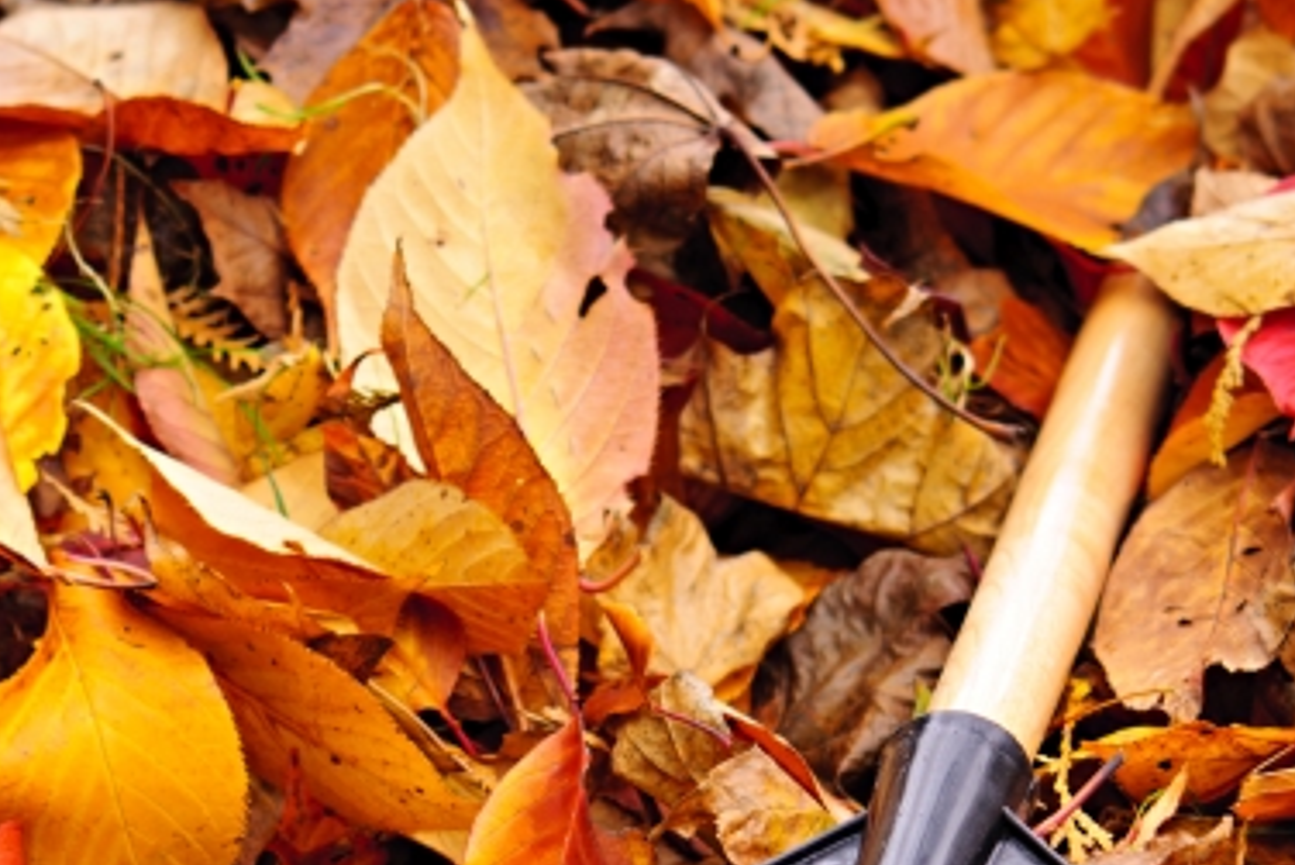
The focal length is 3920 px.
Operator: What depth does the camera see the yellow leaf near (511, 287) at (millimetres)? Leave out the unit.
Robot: 921
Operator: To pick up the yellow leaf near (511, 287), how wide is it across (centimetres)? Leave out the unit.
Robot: 6.8
